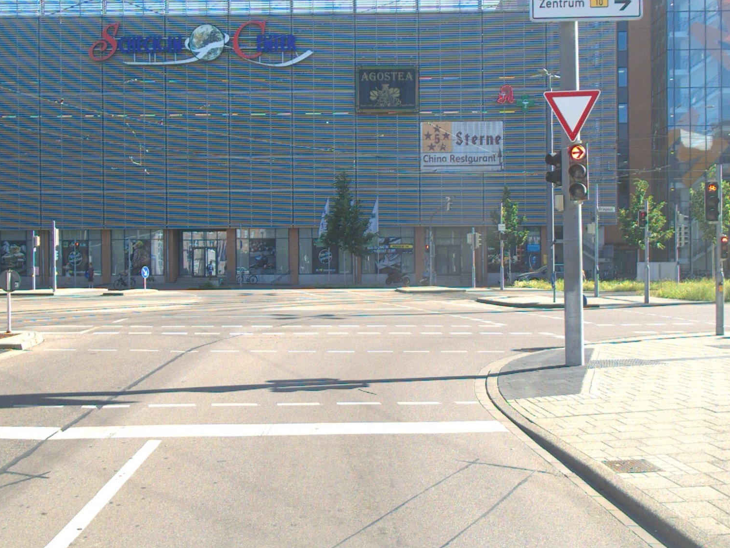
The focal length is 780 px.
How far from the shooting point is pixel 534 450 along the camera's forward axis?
6801 millimetres

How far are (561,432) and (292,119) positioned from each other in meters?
61.0

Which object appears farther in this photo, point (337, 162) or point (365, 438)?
point (337, 162)

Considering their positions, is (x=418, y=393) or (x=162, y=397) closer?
(x=162, y=397)

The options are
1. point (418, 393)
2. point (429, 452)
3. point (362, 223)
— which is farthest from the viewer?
point (362, 223)

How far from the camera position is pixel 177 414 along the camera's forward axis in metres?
8.02

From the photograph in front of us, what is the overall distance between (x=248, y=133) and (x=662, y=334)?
53132 mm

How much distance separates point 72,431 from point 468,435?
3.62 meters

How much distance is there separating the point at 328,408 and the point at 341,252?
58515mm

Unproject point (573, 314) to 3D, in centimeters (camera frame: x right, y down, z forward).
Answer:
(599, 112, 2278)

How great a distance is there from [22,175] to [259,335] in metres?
57.0

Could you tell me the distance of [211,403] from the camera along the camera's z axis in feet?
28.5

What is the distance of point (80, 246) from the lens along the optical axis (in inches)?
2607

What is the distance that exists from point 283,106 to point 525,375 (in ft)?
189

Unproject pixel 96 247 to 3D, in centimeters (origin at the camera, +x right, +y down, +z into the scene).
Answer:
(-2307, -218, 6656)

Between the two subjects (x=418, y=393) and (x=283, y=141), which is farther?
(x=283, y=141)

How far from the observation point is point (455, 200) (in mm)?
66438

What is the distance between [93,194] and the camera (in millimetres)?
65833

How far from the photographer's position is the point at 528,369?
11657 mm

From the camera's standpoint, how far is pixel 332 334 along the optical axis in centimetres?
1671

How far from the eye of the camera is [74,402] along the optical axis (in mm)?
8577

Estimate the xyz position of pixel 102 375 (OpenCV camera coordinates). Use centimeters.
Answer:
(-355, 131, 1046)

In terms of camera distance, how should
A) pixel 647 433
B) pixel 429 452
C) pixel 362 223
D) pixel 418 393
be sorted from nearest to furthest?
pixel 429 452 < pixel 647 433 < pixel 418 393 < pixel 362 223
